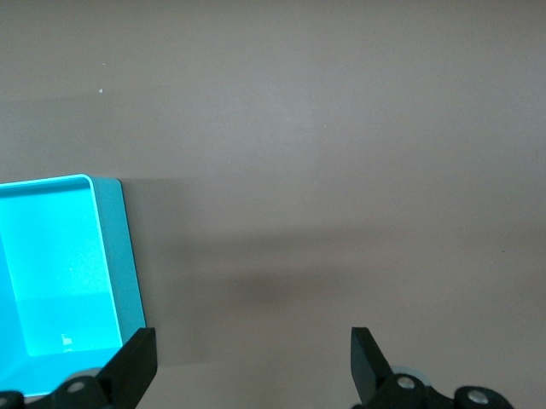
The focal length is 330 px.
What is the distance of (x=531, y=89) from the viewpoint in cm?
53.0

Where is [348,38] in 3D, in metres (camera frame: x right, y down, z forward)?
(0.115, -0.269, 0.520)

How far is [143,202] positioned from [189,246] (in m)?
0.108

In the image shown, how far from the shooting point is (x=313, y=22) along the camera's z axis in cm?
51.7

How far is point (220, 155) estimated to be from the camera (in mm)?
547

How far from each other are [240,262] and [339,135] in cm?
27.4

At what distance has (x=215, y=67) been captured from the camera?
20.77 inches

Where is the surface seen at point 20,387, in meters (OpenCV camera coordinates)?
(-0.406, 0.285, 0.523)

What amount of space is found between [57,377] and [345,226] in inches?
21.13

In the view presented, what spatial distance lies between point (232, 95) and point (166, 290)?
354mm

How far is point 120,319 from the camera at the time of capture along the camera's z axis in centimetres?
49.0

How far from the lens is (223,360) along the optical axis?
0.600m

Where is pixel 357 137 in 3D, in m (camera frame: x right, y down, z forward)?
(0.134, -0.116, 0.542)

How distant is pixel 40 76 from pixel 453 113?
673 mm

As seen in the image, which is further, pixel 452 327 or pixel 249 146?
pixel 452 327

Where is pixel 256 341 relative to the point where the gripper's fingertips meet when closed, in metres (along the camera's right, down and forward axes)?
(-0.024, 0.178, 0.429)

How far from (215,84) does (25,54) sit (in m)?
0.308

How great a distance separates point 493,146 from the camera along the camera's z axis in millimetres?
543

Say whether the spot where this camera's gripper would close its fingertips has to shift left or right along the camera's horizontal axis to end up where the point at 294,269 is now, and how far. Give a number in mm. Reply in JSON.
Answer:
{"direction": "right", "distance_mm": 43}

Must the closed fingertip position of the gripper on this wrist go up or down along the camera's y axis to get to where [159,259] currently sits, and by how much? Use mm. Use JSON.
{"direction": "down", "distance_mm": 27}

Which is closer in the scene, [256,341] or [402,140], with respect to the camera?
[402,140]

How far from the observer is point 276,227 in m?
0.564

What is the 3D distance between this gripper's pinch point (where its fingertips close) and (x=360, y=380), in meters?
0.055

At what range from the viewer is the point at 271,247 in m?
0.569
